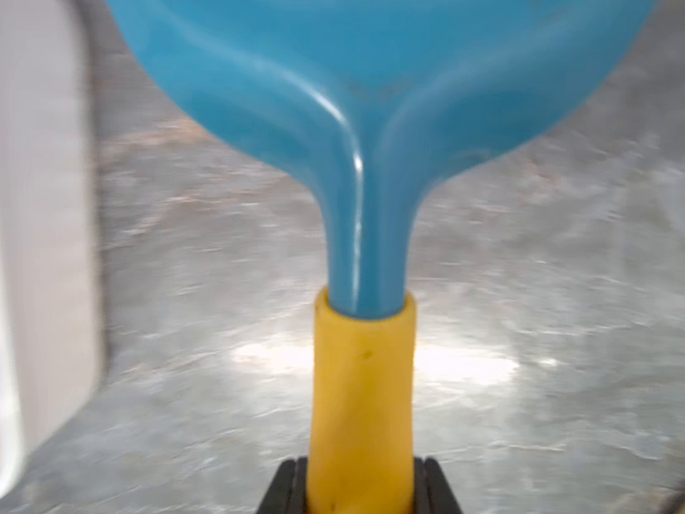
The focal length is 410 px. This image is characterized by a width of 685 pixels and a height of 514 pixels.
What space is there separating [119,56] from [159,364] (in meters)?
0.148

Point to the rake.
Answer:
(366,53)

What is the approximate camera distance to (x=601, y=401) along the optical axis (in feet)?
0.626

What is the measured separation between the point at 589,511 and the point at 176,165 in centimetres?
26.0

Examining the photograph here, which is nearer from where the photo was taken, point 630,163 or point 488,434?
point 630,163

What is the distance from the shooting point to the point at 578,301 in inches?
7.17

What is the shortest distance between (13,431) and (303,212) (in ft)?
0.486

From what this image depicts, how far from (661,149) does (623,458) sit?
13.4cm

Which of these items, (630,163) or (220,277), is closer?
(630,163)

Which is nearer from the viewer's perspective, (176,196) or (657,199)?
(657,199)

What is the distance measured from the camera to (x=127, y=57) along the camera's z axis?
0.196 metres

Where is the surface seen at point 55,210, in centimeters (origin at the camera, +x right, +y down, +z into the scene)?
(-12.4, -1.9, 18.1)

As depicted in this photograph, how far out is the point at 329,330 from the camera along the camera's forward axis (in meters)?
0.067

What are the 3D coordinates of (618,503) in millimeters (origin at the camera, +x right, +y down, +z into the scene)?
(136, 113, 201)

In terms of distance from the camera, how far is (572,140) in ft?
0.550

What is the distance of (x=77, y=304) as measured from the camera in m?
0.202

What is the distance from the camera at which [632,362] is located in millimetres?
184

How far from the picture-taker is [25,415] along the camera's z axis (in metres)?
0.178
